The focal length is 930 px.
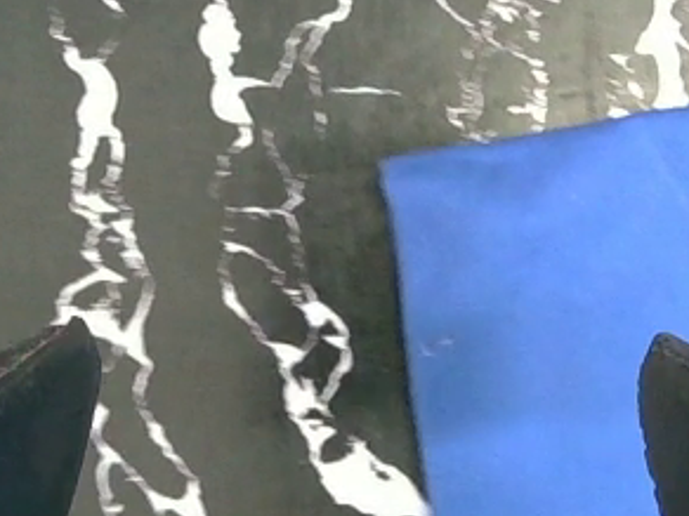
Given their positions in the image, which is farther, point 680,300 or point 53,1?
point 53,1

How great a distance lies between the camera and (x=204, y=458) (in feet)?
0.740

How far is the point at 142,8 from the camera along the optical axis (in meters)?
0.224

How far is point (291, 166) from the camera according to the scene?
22.1cm

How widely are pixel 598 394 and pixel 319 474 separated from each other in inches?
2.68

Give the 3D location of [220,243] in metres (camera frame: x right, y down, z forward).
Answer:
(-0.030, -0.004, 0.224)

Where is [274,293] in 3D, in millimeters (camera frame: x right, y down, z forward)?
(-16, 8, 222)

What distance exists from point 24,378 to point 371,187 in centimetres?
11.2

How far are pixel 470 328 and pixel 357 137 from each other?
0.171 ft

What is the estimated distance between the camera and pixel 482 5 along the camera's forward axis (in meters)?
0.214

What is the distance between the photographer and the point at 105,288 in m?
0.227

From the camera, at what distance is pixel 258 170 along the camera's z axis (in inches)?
8.74

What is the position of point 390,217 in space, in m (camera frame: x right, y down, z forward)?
(0.011, -0.009, 0.217)

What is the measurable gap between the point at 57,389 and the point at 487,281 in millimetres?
108

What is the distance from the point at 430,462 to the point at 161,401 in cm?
6.6

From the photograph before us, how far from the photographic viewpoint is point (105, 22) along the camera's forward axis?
0.740 ft

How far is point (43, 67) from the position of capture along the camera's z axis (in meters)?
0.228

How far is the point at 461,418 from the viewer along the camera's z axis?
21.4 centimetres

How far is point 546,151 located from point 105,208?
0.106 meters
